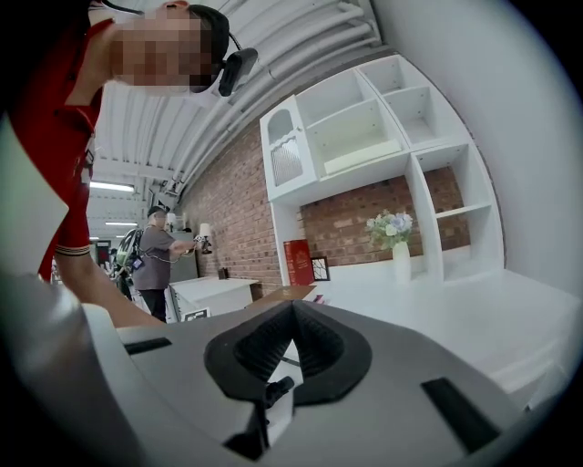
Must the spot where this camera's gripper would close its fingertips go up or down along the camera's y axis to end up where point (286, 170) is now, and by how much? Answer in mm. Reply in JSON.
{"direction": "up", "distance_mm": 377}

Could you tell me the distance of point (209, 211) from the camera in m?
1.905

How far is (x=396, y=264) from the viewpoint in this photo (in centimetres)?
51.3

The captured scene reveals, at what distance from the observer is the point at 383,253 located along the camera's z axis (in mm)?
707

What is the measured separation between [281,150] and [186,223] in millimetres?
2946

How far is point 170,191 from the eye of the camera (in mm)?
2348

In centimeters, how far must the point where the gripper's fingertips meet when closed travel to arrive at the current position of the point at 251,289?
142.5

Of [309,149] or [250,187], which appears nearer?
[309,149]

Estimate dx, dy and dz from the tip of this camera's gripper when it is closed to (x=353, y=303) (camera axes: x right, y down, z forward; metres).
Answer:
(0.235, 0.218, 0.346)

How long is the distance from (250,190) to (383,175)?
1194mm

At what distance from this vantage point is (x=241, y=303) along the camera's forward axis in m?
1.067

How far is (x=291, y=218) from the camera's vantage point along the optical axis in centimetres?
90.2

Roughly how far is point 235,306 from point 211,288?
0.279 meters

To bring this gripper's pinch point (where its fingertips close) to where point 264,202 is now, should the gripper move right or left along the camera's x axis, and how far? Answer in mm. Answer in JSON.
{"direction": "left", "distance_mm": 253}

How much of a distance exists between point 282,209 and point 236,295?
822mm

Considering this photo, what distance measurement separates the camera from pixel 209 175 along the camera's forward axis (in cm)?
194.7

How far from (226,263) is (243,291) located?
2.189 feet

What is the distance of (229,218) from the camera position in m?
1.581

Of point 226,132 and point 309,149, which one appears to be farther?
point 226,132

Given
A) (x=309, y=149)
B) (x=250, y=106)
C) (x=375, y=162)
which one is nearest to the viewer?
(x=375, y=162)

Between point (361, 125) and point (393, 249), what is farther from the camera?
point (361, 125)

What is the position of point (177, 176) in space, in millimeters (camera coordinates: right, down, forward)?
(-2093, -980, 1960)

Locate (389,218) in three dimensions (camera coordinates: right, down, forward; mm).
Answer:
(388, -48, 483)

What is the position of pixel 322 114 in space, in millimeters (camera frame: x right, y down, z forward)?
(224, -860, 826)

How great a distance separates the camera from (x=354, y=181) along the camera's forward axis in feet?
2.140

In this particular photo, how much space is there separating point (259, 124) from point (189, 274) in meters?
2.449

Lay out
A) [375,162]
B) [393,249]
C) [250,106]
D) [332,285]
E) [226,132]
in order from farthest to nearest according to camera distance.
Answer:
1. [226,132]
2. [250,106]
3. [332,285]
4. [393,249]
5. [375,162]
